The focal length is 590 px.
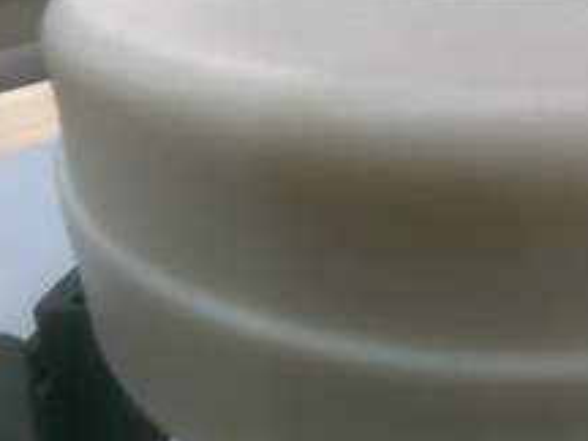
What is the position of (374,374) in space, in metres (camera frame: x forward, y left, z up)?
(0.059, -0.008, -0.015)

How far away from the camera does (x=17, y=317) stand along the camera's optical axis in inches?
8.28

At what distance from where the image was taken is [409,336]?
2.20 inches

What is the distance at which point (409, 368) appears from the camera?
0.06m

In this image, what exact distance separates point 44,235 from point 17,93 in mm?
165

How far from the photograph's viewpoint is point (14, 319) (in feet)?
0.69

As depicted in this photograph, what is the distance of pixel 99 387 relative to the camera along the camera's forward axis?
82 millimetres

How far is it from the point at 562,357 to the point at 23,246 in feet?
0.73

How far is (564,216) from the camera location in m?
0.05

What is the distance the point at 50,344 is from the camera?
8.1cm

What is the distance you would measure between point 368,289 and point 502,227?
0.54 inches

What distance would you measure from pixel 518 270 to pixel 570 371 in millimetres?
12

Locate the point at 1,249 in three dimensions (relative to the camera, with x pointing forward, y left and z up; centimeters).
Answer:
(23.5, 10.6, -1.0)

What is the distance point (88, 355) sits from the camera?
0.265ft

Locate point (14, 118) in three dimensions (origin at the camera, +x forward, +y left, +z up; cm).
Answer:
(34.8, 15.2, 5.7)

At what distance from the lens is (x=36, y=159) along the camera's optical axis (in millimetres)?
278
